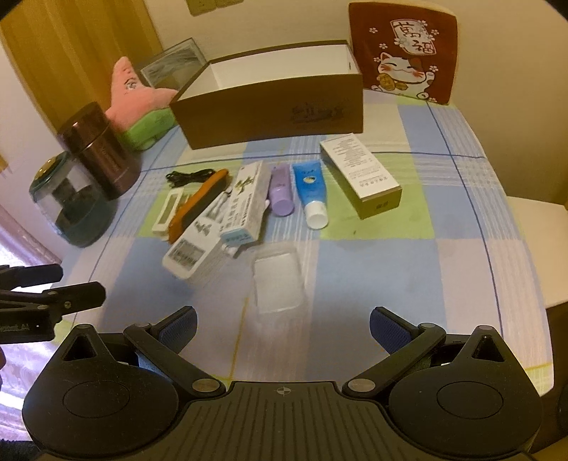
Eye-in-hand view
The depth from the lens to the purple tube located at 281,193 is 345 mm.
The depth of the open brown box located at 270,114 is 418 mm.
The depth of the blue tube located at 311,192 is 350 mm.
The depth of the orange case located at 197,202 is 363 mm.
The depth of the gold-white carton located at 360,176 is 327 mm.
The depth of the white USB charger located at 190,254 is 308 mm.
